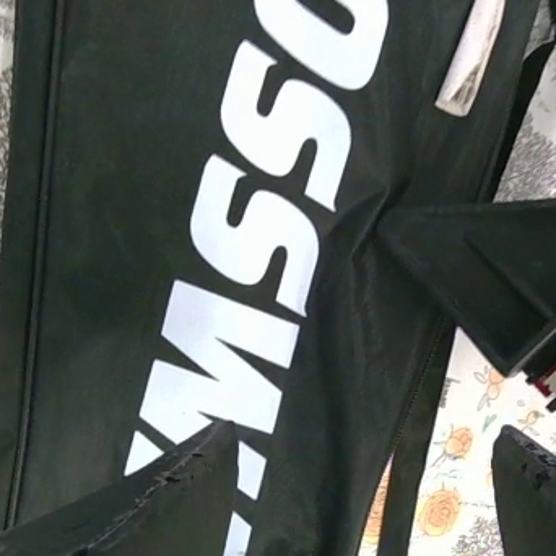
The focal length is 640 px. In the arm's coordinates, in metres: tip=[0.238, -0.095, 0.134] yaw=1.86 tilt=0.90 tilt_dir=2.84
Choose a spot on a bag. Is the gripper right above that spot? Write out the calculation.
Bag: at (225, 117)
Where the gripper would land: (197, 367)
Error right in the picture ≈ 0.010 m
Error up in the picture ≈ 0.091 m
Picture right, in the arm's axes = (cos(yaw), sin(yaw)) = (cos(1.86), sin(1.86)) = (-0.285, 0.958)
Picture up, in the arm's axes = (-sin(yaw), cos(yaw)) = (-0.958, -0.285)
Move = error right × picture right + error up × picture up = 0.010 × (-0.285, 0.958) + 0.091 × (-0.958, -0.285) = (-0.090, -0.016) m
Target = tip + move = (0.238, -0.095) + (-0.090, -0.016) = (0.148, -0.111) m
Distance to move = √((-0.090)² + (-0.016)²) = 0.091 m
Lined up (within 0.02 m)? 0.091 ≥ 0.02, so no
